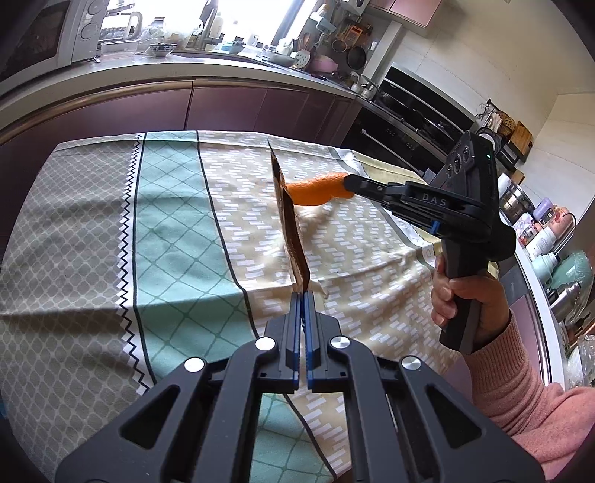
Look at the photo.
**Is the separation between the surface at (232, 276) and the camera under 18 inches? Format: JSON**
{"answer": true}

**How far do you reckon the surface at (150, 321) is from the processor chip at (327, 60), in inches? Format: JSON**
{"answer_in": null}

**Does the photo show a patterned cloth? Format: JSON**
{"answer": true}

